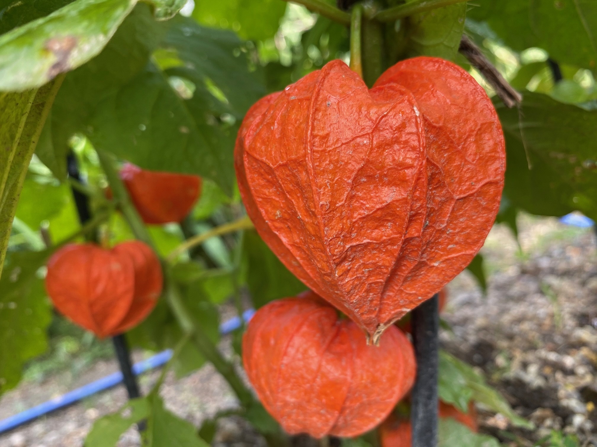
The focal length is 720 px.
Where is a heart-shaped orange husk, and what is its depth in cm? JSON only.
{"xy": [373, 181], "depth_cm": 14.8}
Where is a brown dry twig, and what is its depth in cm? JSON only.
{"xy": [489, 72], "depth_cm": 16.9}
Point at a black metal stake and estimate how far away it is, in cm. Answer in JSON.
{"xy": [117, 340], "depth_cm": 28.4}
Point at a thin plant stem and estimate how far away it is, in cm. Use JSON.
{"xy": [206, 345], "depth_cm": 26.2}
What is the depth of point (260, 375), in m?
0.183
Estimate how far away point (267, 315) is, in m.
0.186
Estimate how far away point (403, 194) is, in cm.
14.7
